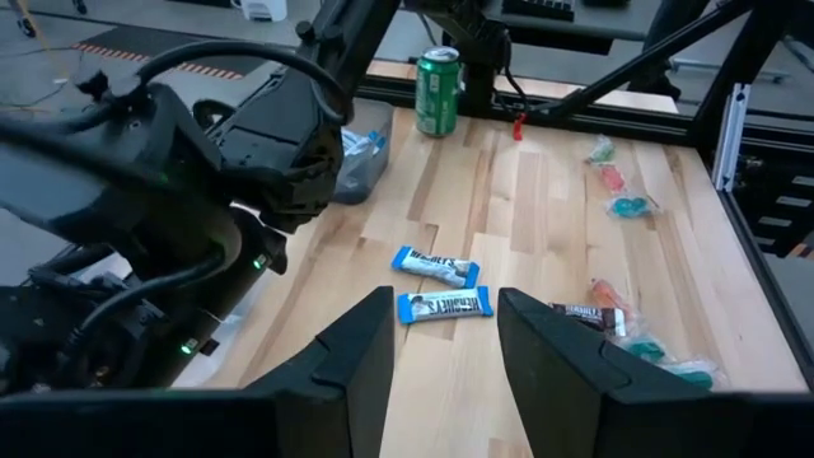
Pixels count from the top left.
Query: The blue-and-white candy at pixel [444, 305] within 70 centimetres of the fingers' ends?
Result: Yes.
